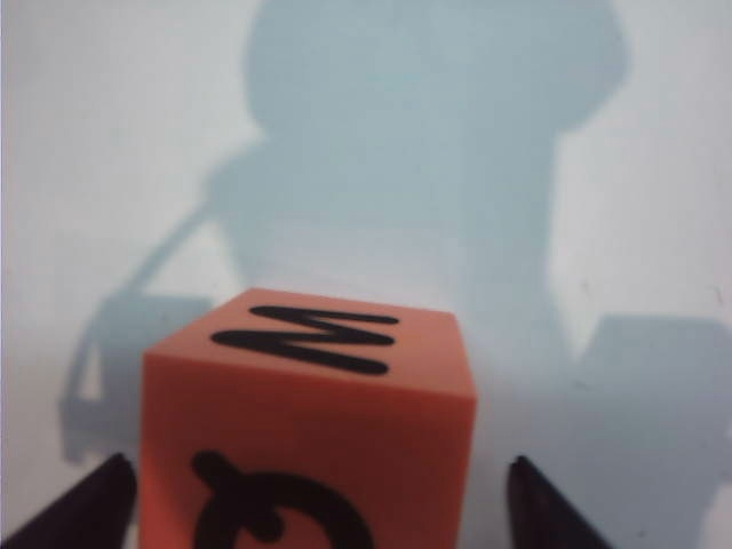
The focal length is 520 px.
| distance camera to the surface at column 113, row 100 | 0.129 m |
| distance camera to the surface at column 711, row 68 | 0.118 m |
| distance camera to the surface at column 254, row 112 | 0.127 m |
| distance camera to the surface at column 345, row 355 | 0.092 m |
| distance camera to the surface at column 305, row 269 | 0.132 m |
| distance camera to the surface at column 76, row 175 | 0.133 m |
